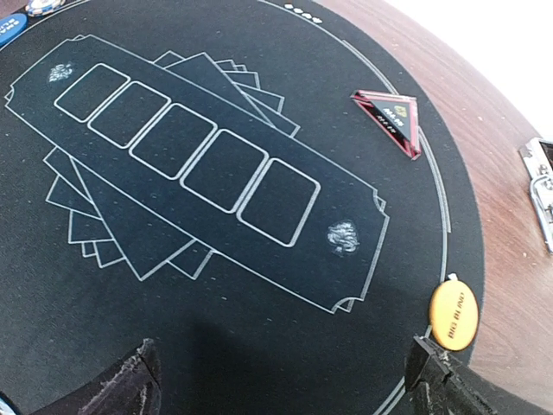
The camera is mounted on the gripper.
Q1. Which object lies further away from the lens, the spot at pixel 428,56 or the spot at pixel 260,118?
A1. The spot at pixel 428,56.

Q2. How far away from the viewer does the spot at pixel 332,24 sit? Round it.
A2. 0.26 metres.

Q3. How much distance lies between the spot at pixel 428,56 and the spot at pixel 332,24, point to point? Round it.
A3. 0.15 metres.

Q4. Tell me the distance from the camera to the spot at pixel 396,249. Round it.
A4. 0.17 metres.

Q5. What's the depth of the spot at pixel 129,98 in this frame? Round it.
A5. 0.16 metres.

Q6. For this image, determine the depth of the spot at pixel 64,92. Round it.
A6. 0.15 metres.

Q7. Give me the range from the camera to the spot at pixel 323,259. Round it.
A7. 0.16 metres.

